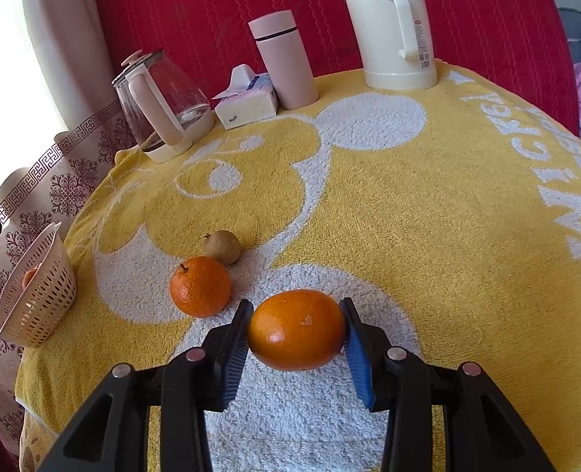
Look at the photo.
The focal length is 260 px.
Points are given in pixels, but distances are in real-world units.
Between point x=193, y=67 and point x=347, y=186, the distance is 774 millimeters.
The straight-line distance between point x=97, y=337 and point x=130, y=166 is 381 millimeters.
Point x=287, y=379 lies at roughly 117 millimeters from the camera.
